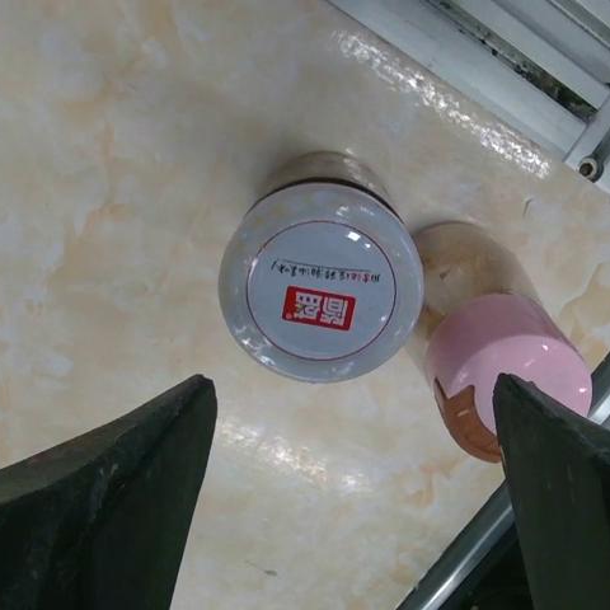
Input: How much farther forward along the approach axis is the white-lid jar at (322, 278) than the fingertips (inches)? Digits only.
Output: 1.2
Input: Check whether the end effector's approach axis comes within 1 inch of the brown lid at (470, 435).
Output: No.
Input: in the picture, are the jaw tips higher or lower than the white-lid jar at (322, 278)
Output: Lower.
